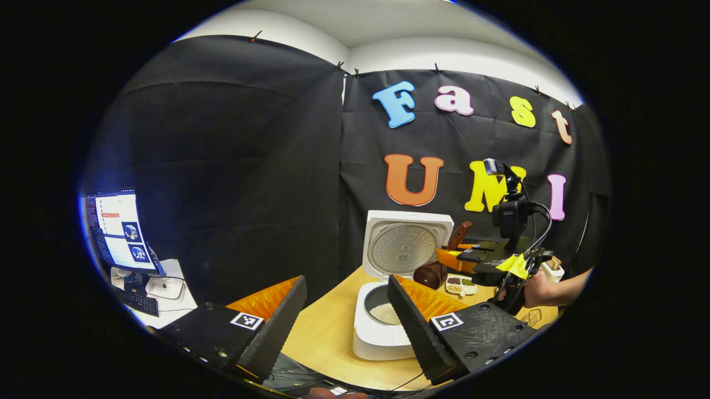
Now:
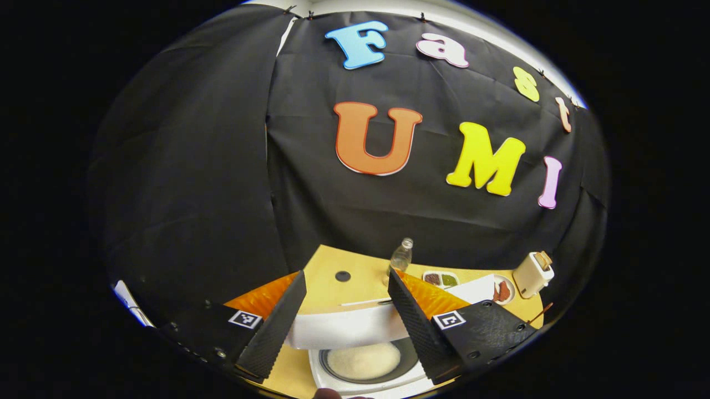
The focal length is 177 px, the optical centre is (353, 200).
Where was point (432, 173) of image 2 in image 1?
[454, 203]
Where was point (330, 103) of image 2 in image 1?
[381, 155]
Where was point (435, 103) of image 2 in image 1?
[451, 149]
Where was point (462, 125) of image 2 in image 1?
[472, 164]
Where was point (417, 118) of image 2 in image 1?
[440, 163]
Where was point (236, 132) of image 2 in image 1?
[318, 171]
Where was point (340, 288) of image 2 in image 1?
hidden
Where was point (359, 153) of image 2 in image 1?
[402, 191]
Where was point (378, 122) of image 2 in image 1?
[414, 168]
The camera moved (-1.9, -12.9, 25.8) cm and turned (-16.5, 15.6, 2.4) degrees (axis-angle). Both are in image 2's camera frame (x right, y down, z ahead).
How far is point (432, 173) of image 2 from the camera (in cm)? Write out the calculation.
In image 1: (454, 203)
Lens distortion: too large to triangulate
Estimated depth: about 57.0 cm
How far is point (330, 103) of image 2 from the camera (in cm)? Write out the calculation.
In image 1: (381, 155)
Lens distortion: too large to triangulate
Estimated depth: about 52.6 cm
